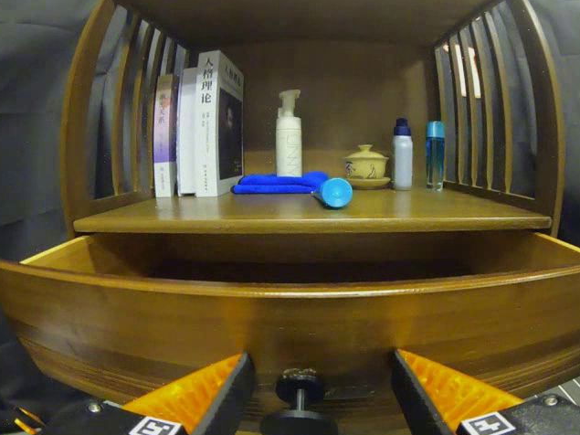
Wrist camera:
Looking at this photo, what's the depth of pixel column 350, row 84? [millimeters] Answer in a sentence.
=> Pixel column 350, row 84 sits 535 mm from the camera.
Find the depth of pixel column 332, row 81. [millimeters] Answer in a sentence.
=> From the look of it, pixel column 332, row 81 is 536 mm from the camera.
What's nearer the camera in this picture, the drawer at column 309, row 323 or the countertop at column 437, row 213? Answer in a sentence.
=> Checking the drawer at column 309, row 323 against the countertop at column 437, row 213, the one with less depth is the drawer.
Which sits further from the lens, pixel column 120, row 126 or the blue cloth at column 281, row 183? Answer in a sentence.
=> Of the blue cloth at column 281, row 183 and pixel column 120, row 126, the camera is farther from the blue cloth at column 281, row 183.
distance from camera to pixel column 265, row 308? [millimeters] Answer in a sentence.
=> Along the camera's viewing axis, pixel column 265, row 308 is 130 mm out.
